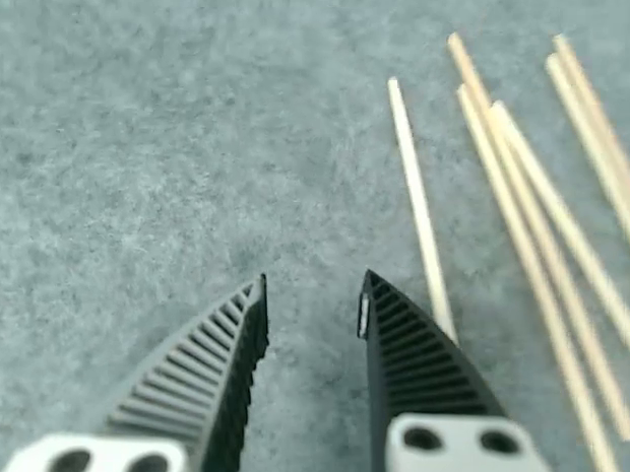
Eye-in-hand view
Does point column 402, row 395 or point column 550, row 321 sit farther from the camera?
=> point column 550, row 321
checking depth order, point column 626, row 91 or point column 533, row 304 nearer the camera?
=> point column 533, row 304
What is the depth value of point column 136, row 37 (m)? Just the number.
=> 0.211
